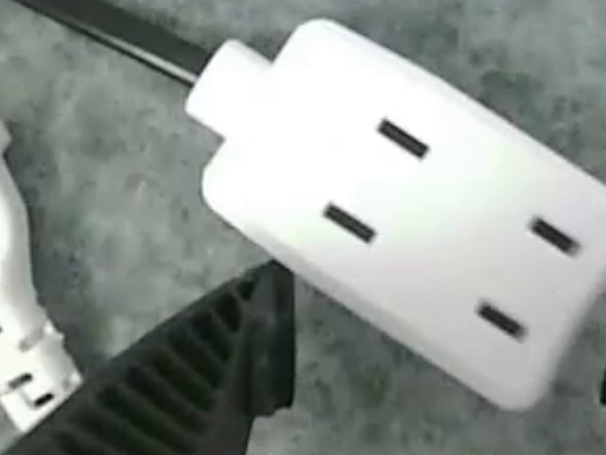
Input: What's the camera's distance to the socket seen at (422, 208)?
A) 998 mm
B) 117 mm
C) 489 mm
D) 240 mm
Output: B) 117 mm
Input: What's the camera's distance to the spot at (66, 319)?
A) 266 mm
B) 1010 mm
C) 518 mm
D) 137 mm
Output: D) 137 mm
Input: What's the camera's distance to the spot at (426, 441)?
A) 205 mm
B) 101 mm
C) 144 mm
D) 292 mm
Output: C) 144 mm
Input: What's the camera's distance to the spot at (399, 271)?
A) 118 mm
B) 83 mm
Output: A) 118 mm
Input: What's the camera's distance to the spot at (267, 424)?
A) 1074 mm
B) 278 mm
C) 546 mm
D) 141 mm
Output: D) 141 mm
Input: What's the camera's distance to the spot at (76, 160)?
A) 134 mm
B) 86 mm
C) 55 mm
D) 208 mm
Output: A) 134 mm
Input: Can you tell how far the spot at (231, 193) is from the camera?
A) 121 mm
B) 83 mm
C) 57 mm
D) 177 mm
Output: A) 121 mm
